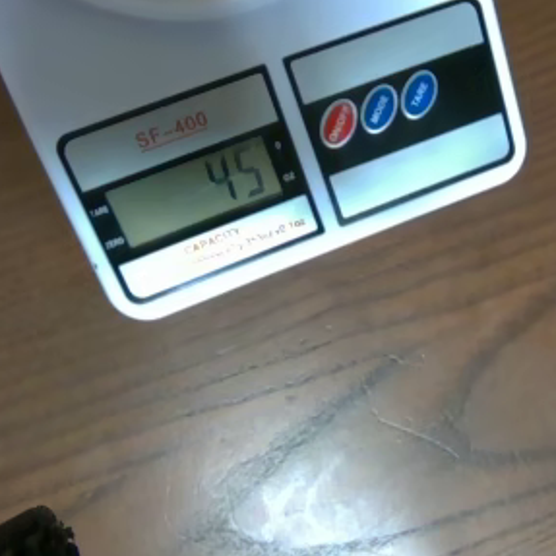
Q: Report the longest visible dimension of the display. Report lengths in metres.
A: 0.050
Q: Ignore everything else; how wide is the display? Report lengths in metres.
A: 0.019
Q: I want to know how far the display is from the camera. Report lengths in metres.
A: 0.198
